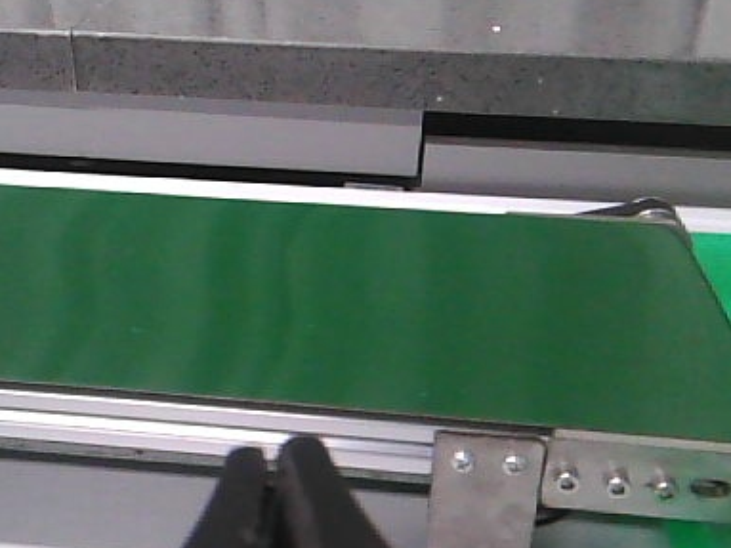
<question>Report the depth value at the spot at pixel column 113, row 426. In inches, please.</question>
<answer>12.1 inches</answer>
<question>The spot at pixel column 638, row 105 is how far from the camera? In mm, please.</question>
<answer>580 millimetres</answer>
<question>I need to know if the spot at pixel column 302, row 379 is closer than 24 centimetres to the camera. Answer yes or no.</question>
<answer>no</answer>
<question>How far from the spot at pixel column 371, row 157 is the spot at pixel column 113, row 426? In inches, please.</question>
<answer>13.8 inches</answer>
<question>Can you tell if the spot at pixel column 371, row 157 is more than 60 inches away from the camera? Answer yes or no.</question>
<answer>no</answer>
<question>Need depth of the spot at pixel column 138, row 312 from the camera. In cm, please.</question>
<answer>34.6 centimetres</answer>
